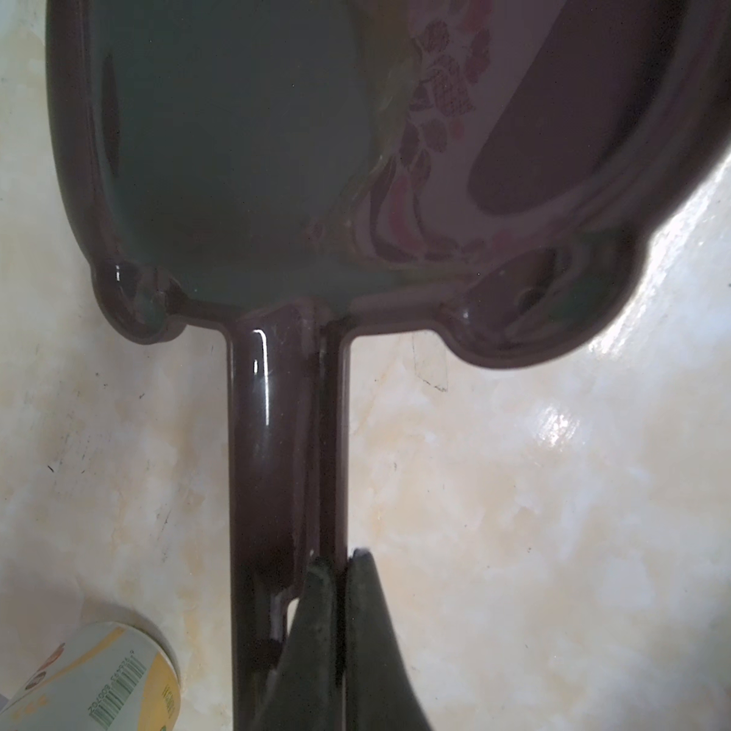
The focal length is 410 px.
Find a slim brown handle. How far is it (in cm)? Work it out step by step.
Location: (286, 348)
Edges: (230, 518), (345, 516)
Apparent span = √((345 − 230)² + (518 − 516)²) = 115 px
Actual span ≈ 2.9 cm
Depth = focal length × actual span / apparent span = 410 × 2.9 / 115 = 10.3 cm
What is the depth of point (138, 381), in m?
0.180
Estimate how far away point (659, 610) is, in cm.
15.6
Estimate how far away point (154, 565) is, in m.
0.195
